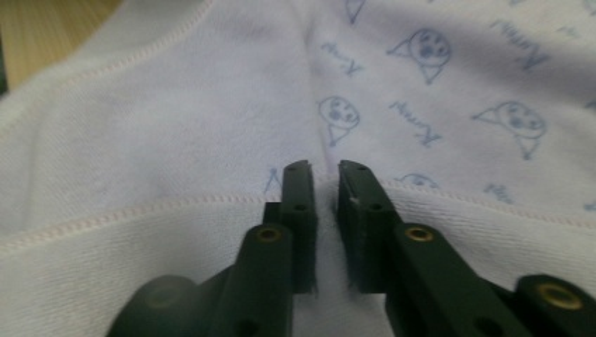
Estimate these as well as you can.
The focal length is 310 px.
* **closer to camera (the garment at column 211, row 106 vs pixel column 401, row 233):** Pixel column 401, row 233
* **Euclidean distance pixel column 309, row 76 to the garment at column 211, row 106:** 5 cm
* **lens-to-pixel column 55, row 148 distance:** 12 cm
* **nearer item, pixel column 309, row 76 vs pixel column 159, row 246:** Pixel column 159, row 246
* **spatial distance pixel column 234, row 139 to pixel column 159, row 246:** 5 cm
